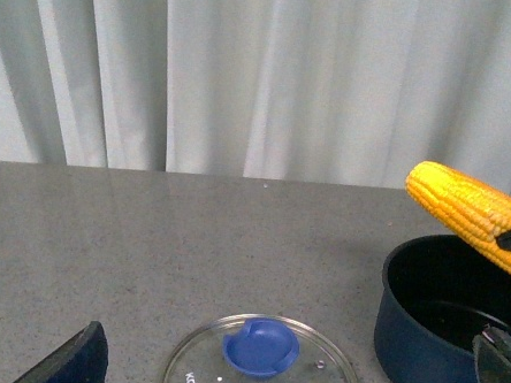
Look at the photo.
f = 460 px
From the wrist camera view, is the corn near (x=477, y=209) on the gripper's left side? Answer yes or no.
No
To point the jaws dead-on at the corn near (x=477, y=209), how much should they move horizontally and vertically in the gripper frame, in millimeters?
right: 170 / down: 83
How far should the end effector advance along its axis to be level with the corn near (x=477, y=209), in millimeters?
239
